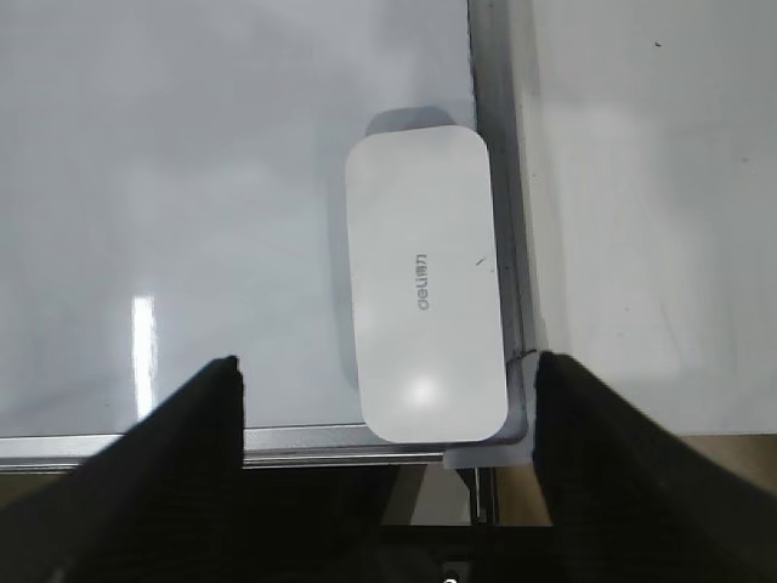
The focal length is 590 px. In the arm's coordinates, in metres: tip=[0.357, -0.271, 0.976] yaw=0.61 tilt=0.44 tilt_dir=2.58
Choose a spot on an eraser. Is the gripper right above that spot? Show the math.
Eraser: at (425, 303)
Going straight down, the gripper lands at: (435, 322)
Error right in the image ≈ -0.004 m
Error up in the image ≈ 0.008 m
Image right, in the arm's axes = (cos(yaw), sin(yaw)) = (cos(0.61), sin(0.61)) = (0.820, 0.573)
Image up, in the arm's axes = (-sin(yaw), cos(yaw)) = (-0.573, 0.820)
Move = error right × image right + error up × image up = -0.004 × (0.820, 0.573) + 0.008 × (-0.573, 0.820) = (-0.008, 0.004) m
Goal = tip + move = (0.357, -0.271) + (-0.008, 0.004) = (0.349, -0.267) m
Length of the move = √((-0.008)² + 0.004²) = 0.009 m
Lined up (within 0.02 m)? 0.009 < 0.02, so yes
